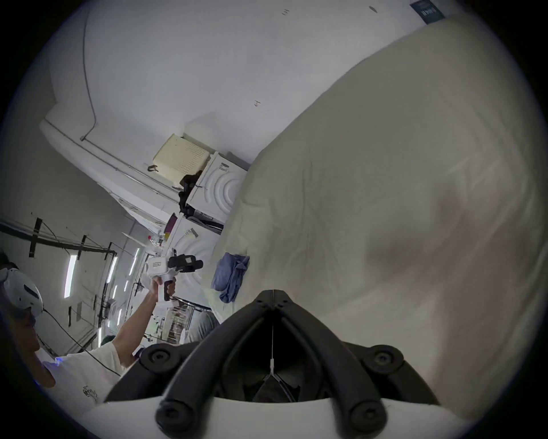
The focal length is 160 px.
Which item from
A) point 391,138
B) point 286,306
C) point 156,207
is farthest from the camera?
point 156,207

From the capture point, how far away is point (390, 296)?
14.2 cm

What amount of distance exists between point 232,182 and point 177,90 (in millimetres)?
968

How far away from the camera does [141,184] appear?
1608mm

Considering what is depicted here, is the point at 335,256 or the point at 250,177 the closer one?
the point at 335,256

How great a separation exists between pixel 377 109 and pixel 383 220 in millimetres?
293

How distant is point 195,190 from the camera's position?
3.851 ft

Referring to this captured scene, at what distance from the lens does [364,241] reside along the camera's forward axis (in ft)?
0.68

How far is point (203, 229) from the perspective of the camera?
3.766 feet

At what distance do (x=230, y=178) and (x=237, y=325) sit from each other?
1.42 meters

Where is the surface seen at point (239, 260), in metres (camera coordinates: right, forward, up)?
(-0.116, 0.523, -0.134)

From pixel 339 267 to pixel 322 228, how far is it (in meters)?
0.09

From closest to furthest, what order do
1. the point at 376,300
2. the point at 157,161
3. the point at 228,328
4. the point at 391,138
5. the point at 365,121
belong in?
the point at 228,328 < the point at 376,300 < the point at 391,138 < the point at 365,121 < the point at 157,161

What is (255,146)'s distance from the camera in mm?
1339

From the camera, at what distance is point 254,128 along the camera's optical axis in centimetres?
116.4

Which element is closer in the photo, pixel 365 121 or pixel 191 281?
pixel 365 121

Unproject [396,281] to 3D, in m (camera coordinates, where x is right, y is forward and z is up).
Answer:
(0.141, 0.145, -0.072)

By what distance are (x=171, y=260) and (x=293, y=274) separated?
44.7 centimetres

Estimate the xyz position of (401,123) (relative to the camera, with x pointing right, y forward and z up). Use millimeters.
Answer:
(239, 206, 181)

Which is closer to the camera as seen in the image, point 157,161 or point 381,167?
point 381,167

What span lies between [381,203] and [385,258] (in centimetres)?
8.3

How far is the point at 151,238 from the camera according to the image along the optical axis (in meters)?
1.03

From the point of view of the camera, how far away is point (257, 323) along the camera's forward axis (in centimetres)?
7.1
